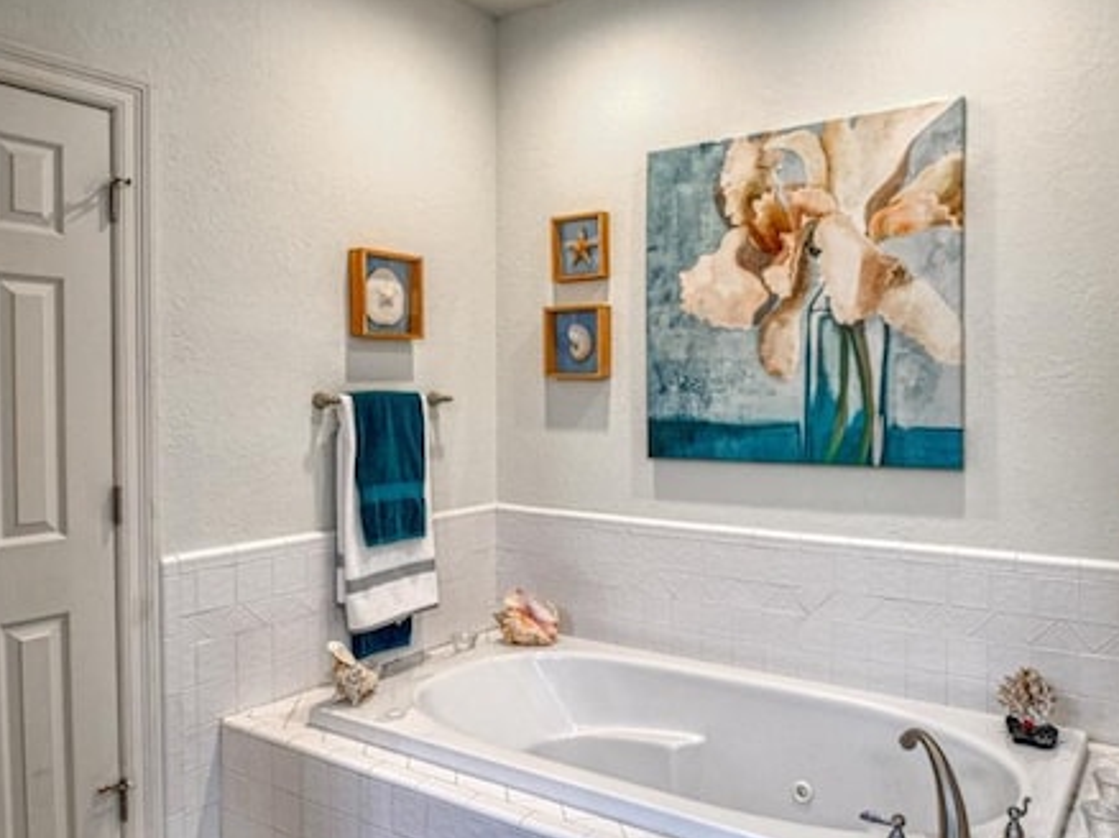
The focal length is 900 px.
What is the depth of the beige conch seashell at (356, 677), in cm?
246.3
